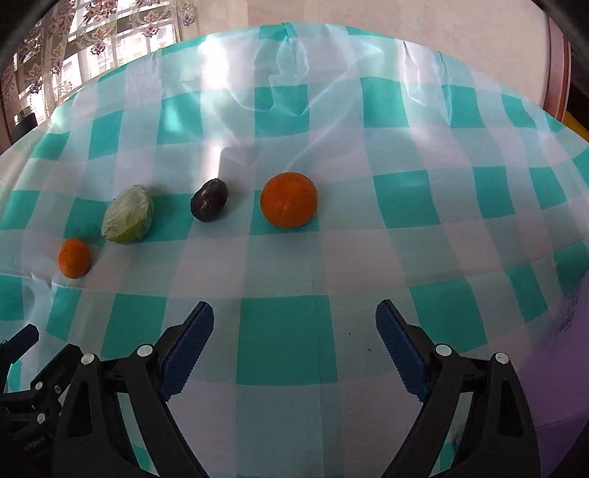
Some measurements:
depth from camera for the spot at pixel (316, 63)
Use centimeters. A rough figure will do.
17 cm
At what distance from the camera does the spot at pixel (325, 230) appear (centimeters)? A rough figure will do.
18 cm
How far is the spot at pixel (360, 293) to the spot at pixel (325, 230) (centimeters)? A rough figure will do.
6 cm
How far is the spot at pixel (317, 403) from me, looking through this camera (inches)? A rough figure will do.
4 in
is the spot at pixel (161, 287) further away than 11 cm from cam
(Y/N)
Y
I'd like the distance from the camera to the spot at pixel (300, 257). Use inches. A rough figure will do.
6 in
